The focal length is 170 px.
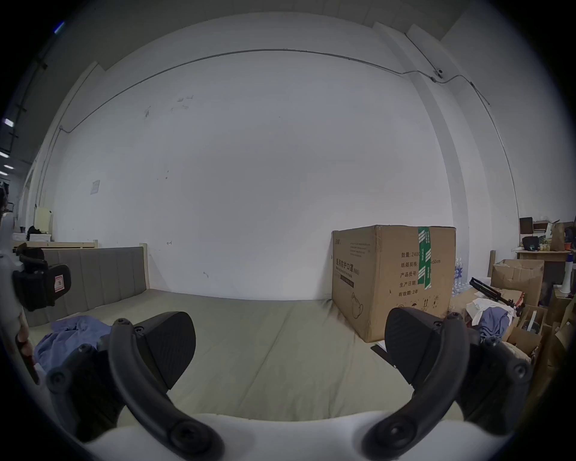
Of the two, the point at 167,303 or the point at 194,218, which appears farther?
the point at 194,218

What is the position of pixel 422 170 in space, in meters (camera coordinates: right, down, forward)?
(1.335, -0.597, 1.278)

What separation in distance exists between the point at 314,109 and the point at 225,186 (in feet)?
3.357

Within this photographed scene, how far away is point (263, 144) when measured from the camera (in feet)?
3.996

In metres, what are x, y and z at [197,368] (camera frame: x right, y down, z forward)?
(-0.294, 0.448, 0.383)

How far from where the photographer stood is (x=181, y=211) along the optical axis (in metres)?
1.162

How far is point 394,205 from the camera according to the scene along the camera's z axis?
48.90 inches

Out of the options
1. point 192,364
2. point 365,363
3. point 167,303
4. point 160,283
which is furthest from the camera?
point 160,283

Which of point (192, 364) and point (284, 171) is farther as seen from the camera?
point (284, 171)

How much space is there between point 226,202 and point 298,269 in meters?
0.707

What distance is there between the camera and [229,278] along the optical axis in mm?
1156

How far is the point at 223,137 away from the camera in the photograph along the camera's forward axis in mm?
1207

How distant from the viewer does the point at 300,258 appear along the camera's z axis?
46.81 inches

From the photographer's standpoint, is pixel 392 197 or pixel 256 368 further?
pixel 392 197

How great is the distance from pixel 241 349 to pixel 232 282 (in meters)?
0.661

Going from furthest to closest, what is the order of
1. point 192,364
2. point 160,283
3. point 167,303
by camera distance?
1. point 160,283
2. point 167,303
3. point 192,364

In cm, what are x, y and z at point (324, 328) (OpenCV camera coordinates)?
(17.7, 47.3, 72.7)

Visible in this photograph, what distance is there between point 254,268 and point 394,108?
2140 millimetres

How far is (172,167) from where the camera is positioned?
1.172m

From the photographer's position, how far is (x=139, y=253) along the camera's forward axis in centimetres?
102.8

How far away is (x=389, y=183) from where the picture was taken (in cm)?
124.9

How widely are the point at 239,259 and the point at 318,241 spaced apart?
575 millimetres

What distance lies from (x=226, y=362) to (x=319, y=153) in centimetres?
139.2
